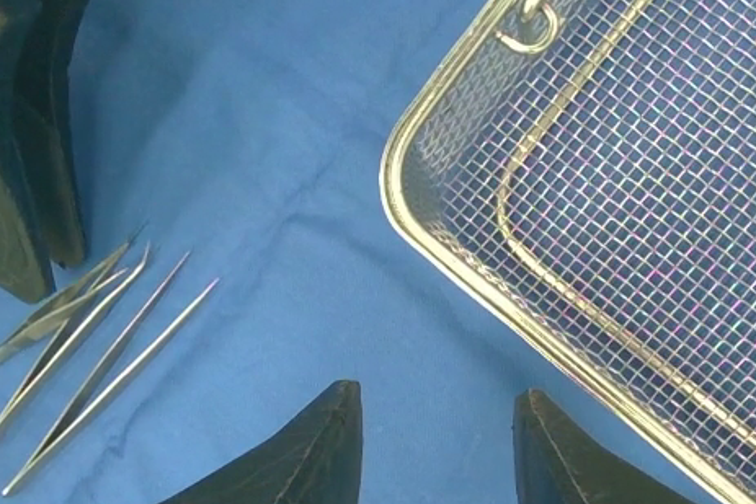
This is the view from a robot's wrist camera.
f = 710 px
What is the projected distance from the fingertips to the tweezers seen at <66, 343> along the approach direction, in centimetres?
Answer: 10.4 centimetres
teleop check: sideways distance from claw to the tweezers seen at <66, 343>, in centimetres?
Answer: 16.1 centimetres left
